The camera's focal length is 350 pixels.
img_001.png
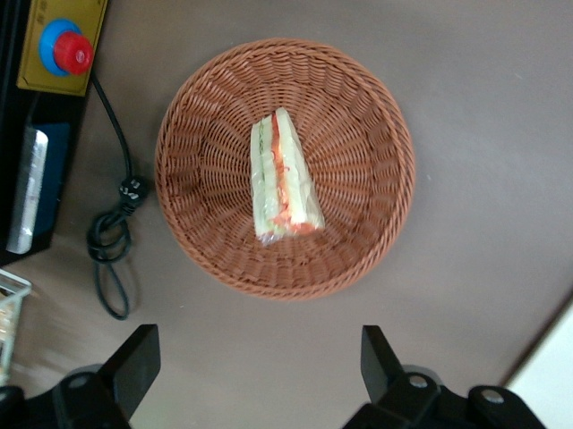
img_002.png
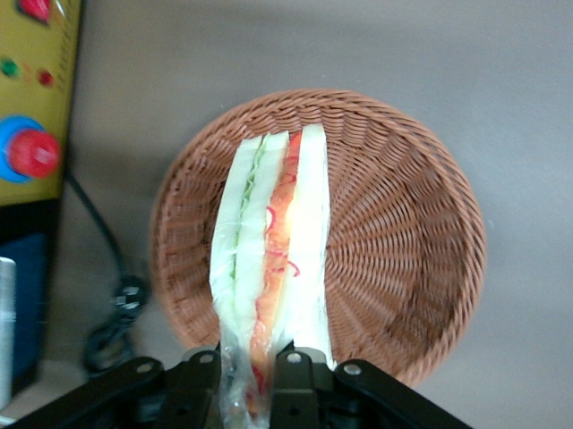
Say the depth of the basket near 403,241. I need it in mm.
approx. 328 millimetres
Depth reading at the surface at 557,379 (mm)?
approx. 351 millimetres
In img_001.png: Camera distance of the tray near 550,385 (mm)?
approx. 459 millimetres
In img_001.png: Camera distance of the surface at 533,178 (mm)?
approx. 400 millimetres
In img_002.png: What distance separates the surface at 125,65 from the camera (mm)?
approx. 345 millimetres
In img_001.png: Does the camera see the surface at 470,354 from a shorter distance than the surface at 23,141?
no
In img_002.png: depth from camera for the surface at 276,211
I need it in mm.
approx. 156 millimetres
